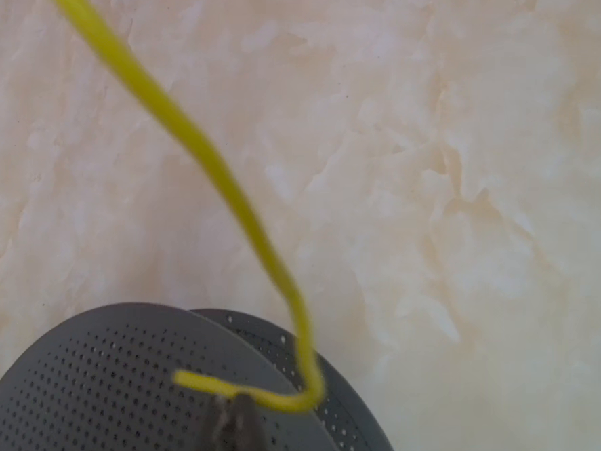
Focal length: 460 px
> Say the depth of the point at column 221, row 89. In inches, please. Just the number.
10.6
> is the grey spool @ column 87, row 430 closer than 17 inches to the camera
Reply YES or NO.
YES.
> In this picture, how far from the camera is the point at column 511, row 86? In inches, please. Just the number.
8.7
